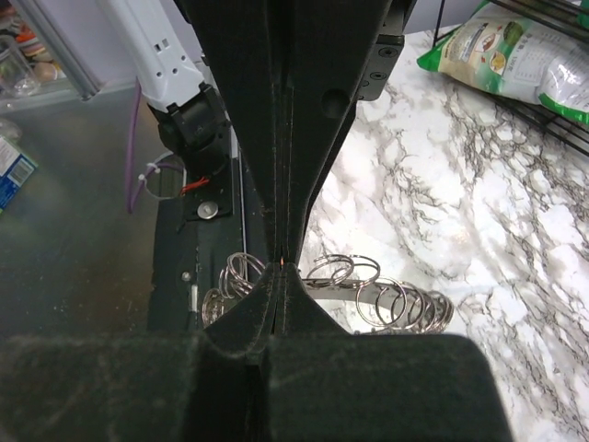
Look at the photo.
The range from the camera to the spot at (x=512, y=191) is 0.474 m.
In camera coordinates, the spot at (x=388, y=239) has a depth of 0.461 m.
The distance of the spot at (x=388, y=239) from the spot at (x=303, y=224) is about 0.343 m.
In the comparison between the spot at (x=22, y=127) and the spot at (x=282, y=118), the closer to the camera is the spot at (x=282, y=118).
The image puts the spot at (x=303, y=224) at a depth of 0.138 m.
